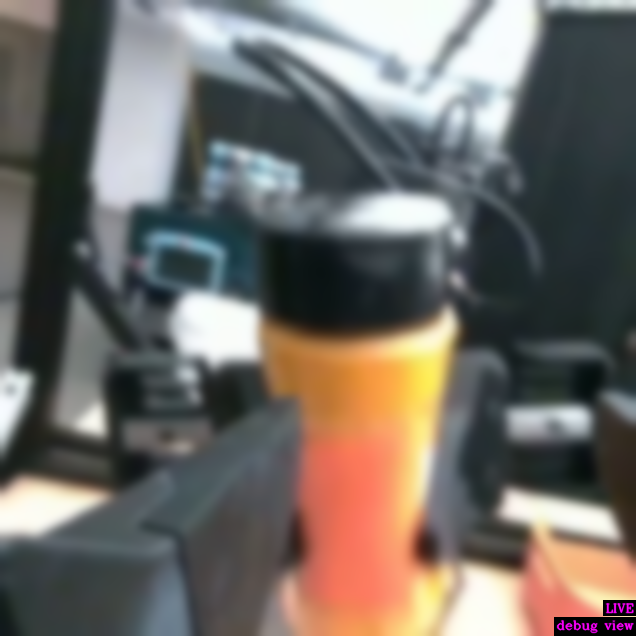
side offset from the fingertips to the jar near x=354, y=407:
0.018 m left
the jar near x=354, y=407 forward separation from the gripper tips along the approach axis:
0.016 m
